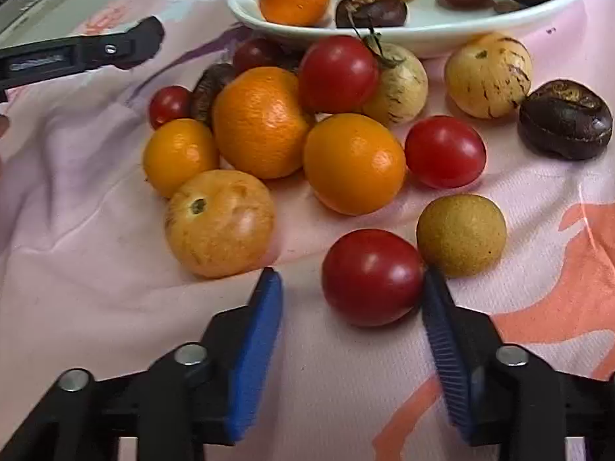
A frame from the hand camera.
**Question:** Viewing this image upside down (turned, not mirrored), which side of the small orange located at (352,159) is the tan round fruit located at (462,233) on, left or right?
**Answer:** Left.

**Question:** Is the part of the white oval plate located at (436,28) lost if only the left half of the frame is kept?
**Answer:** Yes.

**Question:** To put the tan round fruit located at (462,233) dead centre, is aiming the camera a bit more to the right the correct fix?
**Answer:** Yes.

